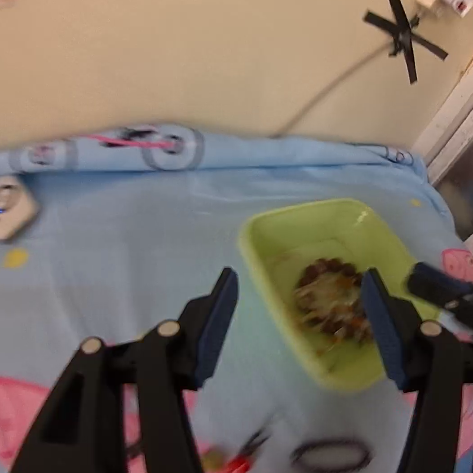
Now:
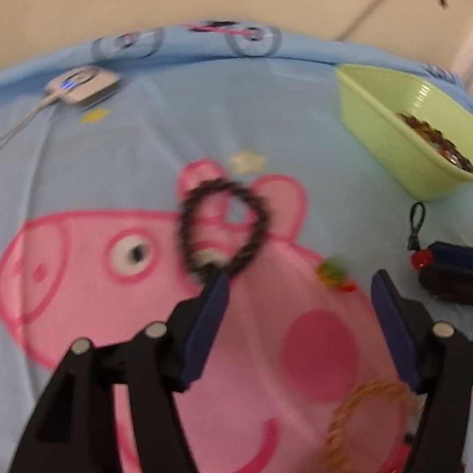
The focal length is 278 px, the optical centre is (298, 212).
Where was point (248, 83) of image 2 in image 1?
[158, 218]
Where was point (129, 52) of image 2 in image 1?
[44, 168]
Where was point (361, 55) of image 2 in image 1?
[301, 154]
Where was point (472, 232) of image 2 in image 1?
[370, 397]
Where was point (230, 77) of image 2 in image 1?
[141, 208]
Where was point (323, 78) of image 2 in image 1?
[248, 195]
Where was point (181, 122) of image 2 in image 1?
[86, 286]
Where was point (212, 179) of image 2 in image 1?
hidden
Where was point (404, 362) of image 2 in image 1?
on the gripper
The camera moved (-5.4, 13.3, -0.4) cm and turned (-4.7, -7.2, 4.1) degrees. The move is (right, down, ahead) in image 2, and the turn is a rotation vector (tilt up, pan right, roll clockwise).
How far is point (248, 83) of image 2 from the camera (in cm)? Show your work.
Same point in image 1: (158, 218)
Lens distortion: too large to triangulate
Estimated depth ≈ 27.6 cm
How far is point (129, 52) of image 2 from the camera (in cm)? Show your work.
Same point in image 1: (44, 168)
Lens distortion: too large to triangulate
Estimated depth ≈ 22.8 cm
